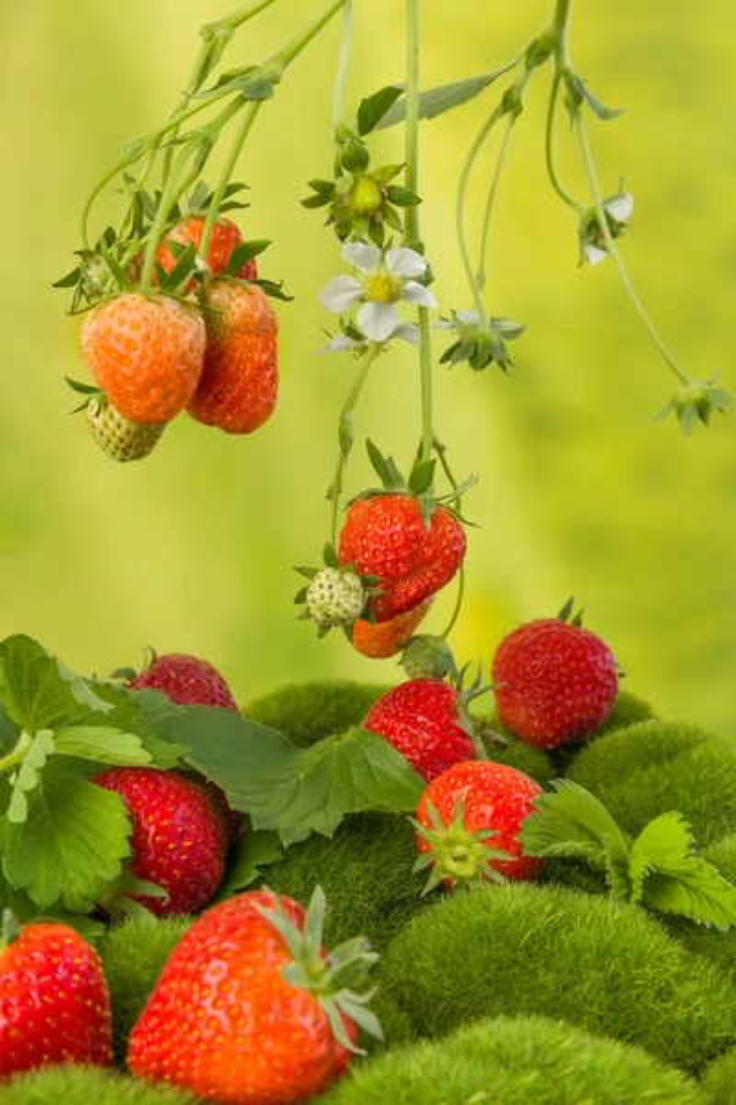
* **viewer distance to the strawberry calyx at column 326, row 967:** 47.8 centimetres.
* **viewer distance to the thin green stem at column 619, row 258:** 61.4 centimetres.
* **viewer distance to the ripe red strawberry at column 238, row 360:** 59.2 centimetres.
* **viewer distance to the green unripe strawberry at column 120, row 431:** 59.4 centimetres.
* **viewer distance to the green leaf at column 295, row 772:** 61.7 centimetres.
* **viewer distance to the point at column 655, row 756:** 67.7 centimetres.
